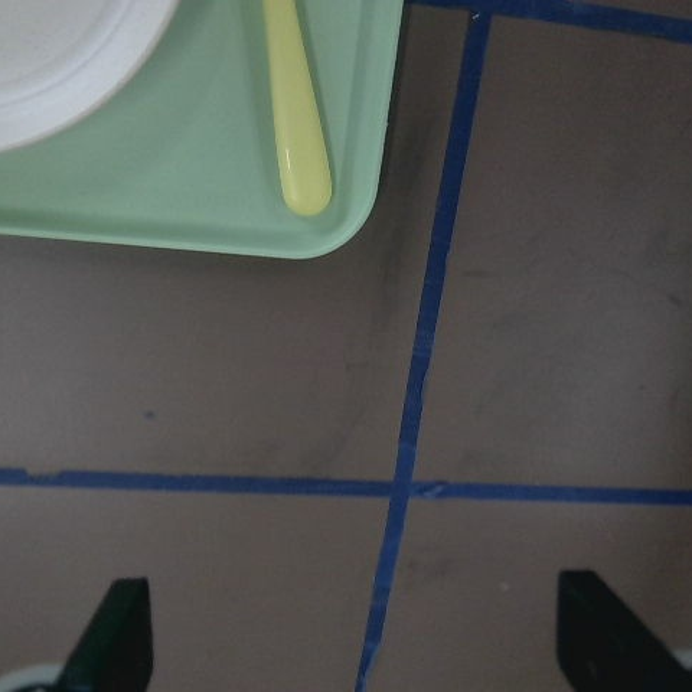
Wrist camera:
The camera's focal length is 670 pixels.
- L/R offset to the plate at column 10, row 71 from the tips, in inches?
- 5.0 inches left
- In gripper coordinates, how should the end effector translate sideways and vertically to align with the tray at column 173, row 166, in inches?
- 2.7 inches left, 4.8 inches up
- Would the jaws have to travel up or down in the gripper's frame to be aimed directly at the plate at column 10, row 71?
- up
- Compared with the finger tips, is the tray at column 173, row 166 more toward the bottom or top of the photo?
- top
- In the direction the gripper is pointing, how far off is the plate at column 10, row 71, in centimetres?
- approximately 12.1 centimetres
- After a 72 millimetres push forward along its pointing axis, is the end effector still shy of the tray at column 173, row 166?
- yes
